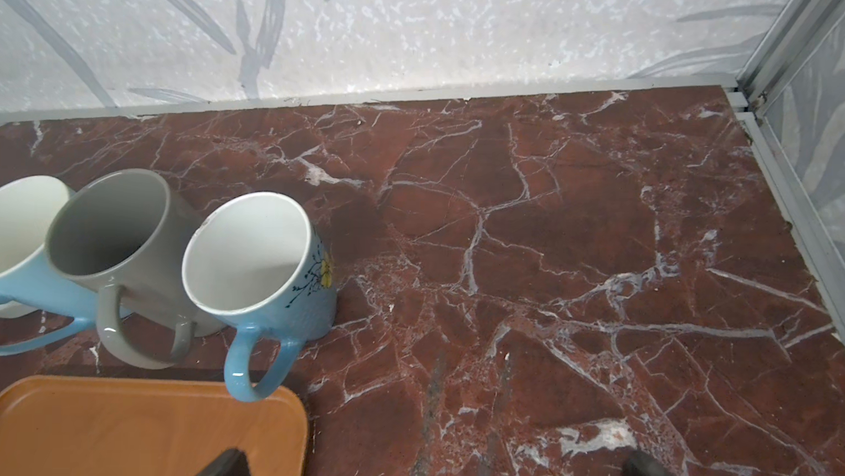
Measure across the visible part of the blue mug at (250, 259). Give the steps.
Real size ≈ 11.5 cm
Endpoints: (226, 203), (294, 360)
Size in pixels = √((294 − 226)² + (360 − 203)²) = 171 px
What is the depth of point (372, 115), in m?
0.43
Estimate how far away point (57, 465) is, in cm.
28.3
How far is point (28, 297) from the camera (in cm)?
26.4
